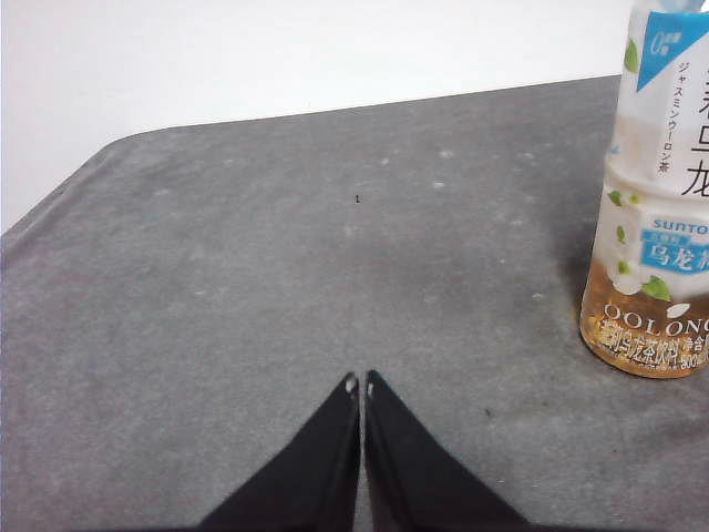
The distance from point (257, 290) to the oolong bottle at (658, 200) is 259 mm.
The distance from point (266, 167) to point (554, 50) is 410 mm.
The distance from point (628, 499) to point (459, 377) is 95 mm.
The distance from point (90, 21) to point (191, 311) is 488 mm.
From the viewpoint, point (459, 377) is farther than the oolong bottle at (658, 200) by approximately 72 mm.
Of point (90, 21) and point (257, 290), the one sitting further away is point (90, 21).
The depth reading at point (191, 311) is 354 mm.
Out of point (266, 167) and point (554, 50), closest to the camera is point (266, 167).
